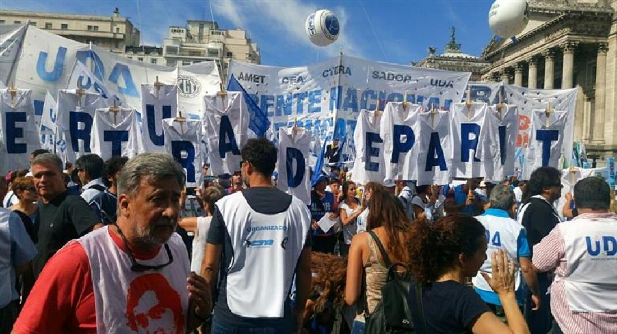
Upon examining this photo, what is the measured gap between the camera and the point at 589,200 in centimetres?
375

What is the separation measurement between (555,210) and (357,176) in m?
3.54

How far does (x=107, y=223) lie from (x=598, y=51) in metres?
45.3

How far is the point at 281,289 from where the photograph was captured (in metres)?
3.26

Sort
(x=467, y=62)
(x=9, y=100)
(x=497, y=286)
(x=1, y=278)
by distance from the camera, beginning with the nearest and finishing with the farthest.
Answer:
(x=497, y=286) < (x=1, y=278) < (x=9, y=100) < (x=467, y=62)

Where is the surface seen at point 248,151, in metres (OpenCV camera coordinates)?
(-0.42, -0.11, 3.54)

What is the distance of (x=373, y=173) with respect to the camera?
8289 mm

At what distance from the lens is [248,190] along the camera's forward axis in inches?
135

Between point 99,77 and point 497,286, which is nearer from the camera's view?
point 497,286

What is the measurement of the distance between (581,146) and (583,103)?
22.5m

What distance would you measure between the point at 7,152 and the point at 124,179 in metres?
7.06

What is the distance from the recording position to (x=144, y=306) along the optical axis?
1892 millimetres

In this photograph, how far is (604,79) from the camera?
39.7 metres

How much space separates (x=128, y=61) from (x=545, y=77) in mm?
41601

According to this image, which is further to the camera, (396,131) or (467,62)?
(467,62)

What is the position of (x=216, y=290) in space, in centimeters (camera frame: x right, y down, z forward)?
(-64, 85, 349)

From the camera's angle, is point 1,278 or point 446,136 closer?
point 1,278

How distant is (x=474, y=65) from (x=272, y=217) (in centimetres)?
7346

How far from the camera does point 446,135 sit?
28.5 ft

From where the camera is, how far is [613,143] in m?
38.2

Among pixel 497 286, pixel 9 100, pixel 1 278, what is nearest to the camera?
pixel 497 286

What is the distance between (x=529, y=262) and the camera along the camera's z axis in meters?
4.41

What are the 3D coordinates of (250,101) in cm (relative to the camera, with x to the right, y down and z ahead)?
(-105, -119, 912)
